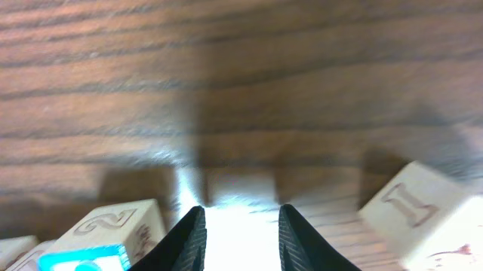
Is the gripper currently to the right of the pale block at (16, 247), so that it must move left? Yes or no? yes
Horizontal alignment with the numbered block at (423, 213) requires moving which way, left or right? right
